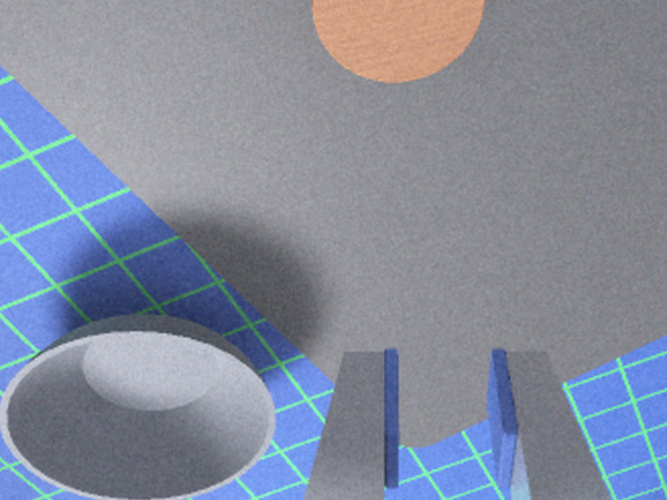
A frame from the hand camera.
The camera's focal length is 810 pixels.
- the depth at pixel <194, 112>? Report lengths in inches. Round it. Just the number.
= 12
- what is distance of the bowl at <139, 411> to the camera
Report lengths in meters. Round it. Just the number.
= 0.41
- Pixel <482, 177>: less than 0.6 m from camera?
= yes
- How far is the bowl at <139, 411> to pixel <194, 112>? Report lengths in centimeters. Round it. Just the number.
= 17
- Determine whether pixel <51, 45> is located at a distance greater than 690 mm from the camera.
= no
